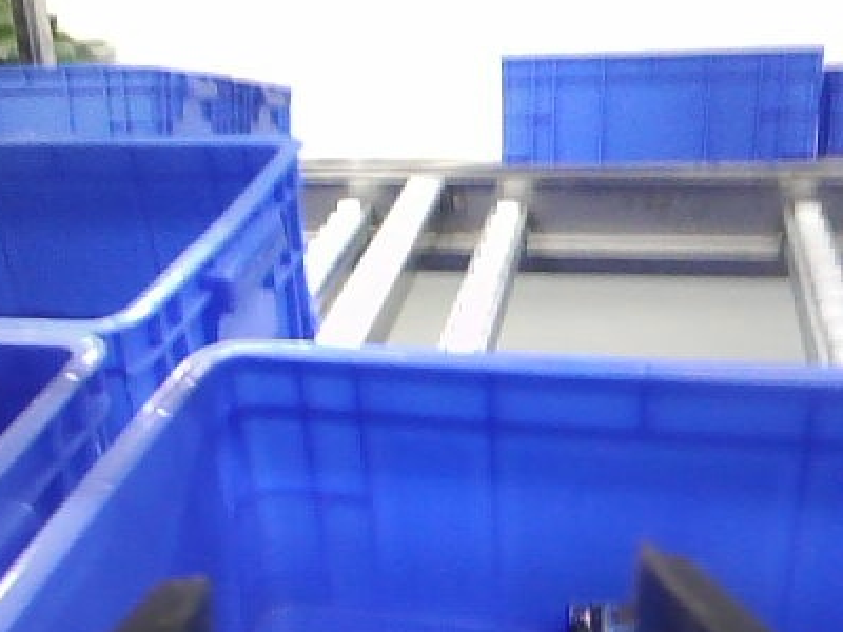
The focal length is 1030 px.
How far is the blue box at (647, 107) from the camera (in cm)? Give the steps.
True size ~ 36.7 cm
Edge pixels: (505, 111), (819, 104)
Apparent size = sqrt((819 - 505)**2 + (111 - 104)**2) = 314 px
Depth = focal length * true size / apparent size = 1030 * 36.7 / 314 = 120.4 cm
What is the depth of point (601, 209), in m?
1.017
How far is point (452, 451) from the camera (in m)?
0.481
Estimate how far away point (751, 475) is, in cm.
45.0
